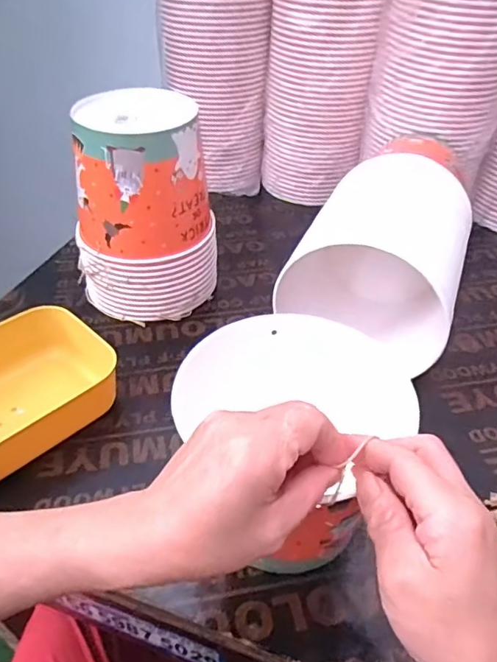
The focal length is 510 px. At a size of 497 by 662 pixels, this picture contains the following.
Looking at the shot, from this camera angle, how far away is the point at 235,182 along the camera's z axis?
0.862 m

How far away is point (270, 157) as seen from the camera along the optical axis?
0.838 m

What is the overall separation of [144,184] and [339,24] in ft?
1.201

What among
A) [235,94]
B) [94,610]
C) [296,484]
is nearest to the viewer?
[296,484]

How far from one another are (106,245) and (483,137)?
51.9cm

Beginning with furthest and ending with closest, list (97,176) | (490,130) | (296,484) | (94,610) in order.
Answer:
(490,130), (97,176), (94,610), (296,484)

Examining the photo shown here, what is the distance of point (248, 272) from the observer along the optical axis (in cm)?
70.4

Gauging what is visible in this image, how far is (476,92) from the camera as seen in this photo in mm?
659

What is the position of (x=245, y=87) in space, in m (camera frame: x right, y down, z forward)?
(-0.005, -0.370, 0.795)

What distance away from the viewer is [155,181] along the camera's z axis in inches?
20.46

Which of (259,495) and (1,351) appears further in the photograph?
(1,351)

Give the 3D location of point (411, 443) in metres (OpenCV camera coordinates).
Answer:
(0.093, 0.065, 0.296)

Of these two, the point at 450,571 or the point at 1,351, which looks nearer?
the point at 450,571

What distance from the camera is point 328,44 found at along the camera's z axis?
27.09 inches

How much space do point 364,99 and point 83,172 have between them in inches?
16.66

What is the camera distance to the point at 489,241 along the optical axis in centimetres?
77.6

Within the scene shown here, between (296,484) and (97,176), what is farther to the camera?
(97,176)

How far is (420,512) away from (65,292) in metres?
0.537

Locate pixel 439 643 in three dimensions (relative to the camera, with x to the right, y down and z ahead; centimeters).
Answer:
(8.5, 13.9, 22.6)

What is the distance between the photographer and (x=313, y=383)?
0.415 m

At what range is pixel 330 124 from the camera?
2.487ft

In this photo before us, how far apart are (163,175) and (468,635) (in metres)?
0.452

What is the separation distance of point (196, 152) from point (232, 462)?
399 millimetres
